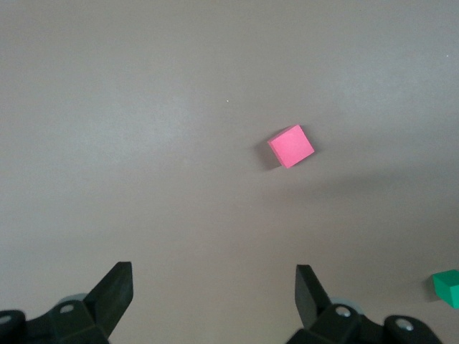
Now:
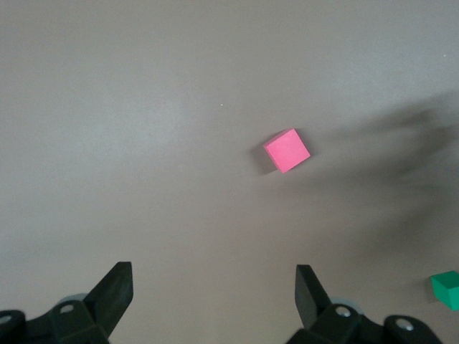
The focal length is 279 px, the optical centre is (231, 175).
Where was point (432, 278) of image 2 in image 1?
[434, 276]
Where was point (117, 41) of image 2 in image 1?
[126, 37]
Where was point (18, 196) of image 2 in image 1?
[24, 188]
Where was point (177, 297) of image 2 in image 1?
[179, 292]
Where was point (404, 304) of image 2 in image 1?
[406, 303]
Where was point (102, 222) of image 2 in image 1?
[107, 215]
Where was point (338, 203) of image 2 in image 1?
[341, 200]
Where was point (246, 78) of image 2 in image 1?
[252, 75]
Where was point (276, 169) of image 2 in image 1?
[280, 165]
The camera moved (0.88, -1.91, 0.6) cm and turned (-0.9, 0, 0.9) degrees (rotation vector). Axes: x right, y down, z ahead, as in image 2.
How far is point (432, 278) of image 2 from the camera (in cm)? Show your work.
In image 1: (434, 276)
Lens distortion: small
With the camera's turn undone = (434, 276) rotated by (0.9, 0, -0.9) degrees = (434, 268)
Disparity in y = 268 − 278 = -10 px
Pixels from centre = 268 − 175 = 93 px
Depth = (focal length × move down − pixels from centre × move ahead) ÷ disparity = (279 × (-1.91) − 93 × 0.6) ÷ (-10) = (-532.89 − 55.8) ÷ (-10) = -588.69 ÷ (-10) = 58.9 cm
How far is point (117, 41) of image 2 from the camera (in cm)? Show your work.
In image 1: (126, 37)
Lens distortion: small
With the camera's turn undone = (126, 37) rotated by (0.9, 0, -0.9) degrees = (123, 33)
Disparity in y = 33 − 41 = -8 px, too small to triangulate
Depth ≈ 53.6 cm
